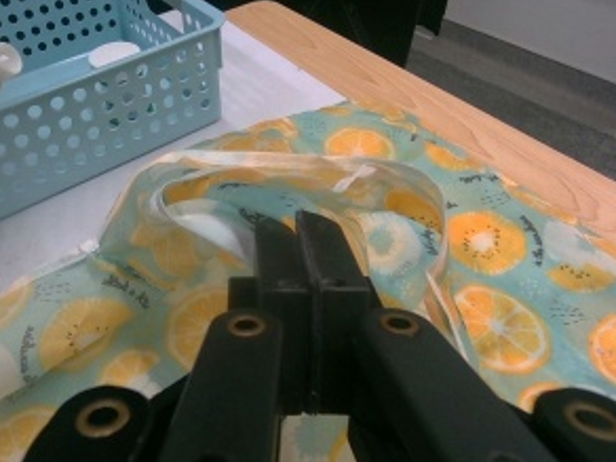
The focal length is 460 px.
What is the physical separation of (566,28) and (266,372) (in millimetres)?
1731

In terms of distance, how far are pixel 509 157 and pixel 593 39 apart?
1349 millimetres

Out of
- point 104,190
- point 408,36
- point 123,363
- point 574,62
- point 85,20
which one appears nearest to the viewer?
point 123,363

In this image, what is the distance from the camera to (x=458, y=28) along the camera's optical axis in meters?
1.730

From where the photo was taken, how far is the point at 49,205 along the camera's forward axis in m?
0.306

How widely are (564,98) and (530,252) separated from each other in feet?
4.826

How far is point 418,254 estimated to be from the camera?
0.897ft

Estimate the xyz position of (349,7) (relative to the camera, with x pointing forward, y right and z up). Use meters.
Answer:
(1.403, 0.121, 0.679)

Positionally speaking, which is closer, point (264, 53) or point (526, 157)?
point (526, 157)

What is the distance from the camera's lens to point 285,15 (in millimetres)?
548

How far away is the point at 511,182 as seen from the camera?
0.333 m

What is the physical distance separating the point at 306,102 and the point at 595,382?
0.279 m

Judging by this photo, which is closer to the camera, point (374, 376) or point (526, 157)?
point (374, 376)

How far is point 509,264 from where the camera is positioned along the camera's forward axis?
27.8cm

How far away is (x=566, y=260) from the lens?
0.910 ft

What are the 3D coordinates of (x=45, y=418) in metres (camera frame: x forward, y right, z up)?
(0.209, -0.128, -0.092)

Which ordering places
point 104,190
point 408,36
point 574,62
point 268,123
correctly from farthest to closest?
point 574,62 > point 408,36 > point 268,123 > point 104,190

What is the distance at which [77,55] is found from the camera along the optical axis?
0.440 m

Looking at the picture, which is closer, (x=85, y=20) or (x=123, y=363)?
(x=123, y=363)

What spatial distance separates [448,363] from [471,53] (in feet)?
6.087

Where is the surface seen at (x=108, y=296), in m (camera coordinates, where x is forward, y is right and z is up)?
(0.230, -0.105, -0.034)

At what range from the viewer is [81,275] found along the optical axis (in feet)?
0.751

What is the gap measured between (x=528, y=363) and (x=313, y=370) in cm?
19.1
